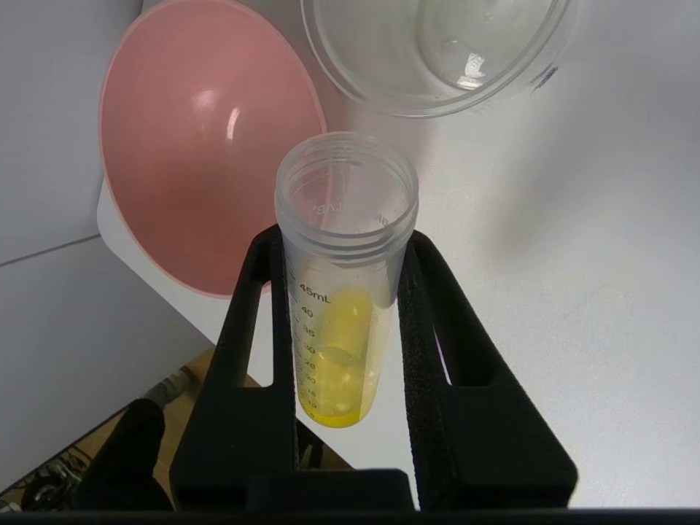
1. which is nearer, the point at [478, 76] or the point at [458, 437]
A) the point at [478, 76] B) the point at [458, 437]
B
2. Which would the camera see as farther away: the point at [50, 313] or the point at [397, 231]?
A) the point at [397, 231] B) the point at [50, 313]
B
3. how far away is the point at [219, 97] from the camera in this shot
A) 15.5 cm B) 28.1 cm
B
